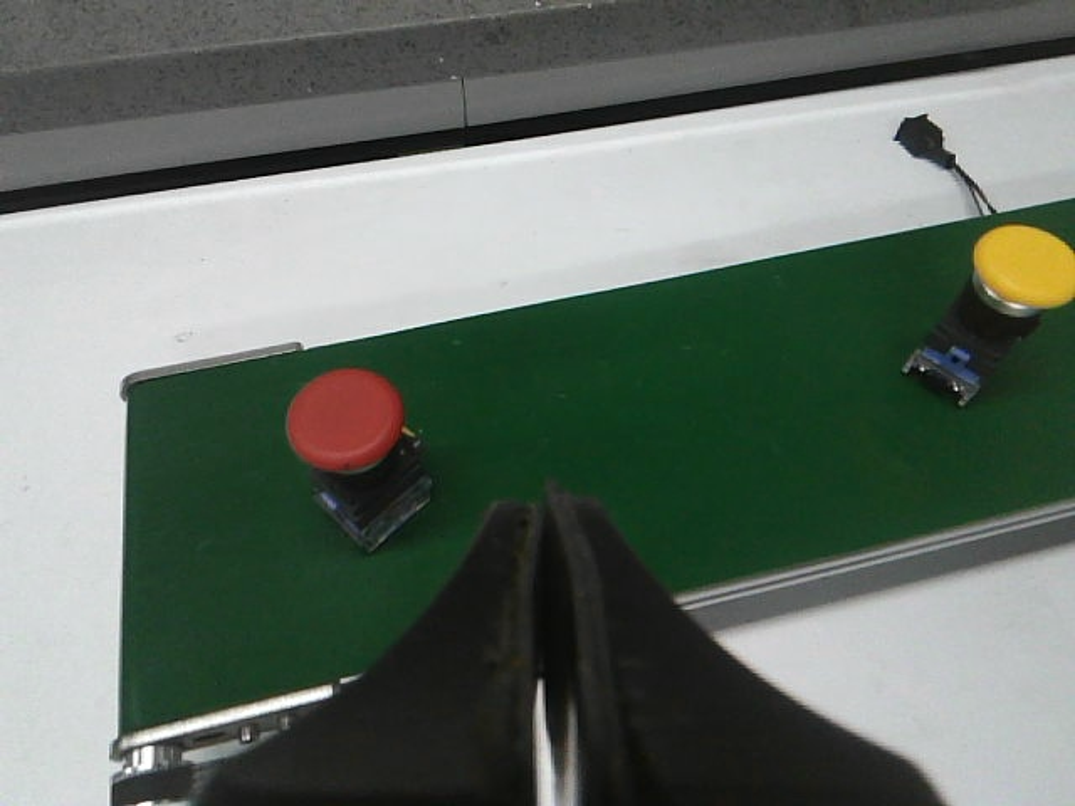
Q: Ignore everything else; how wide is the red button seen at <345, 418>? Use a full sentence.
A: From the image, the width of the red button seen at <345, 418> is estimated at 1.5 in.
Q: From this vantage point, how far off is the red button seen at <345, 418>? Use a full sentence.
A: Relative to the camera, the red button seen at <345, 418> sits at a depth of 10.9 in.
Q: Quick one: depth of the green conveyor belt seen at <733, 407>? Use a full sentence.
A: The green conveyor belt seen at <733, 407> lies at roughly 14.3 in from the camera.
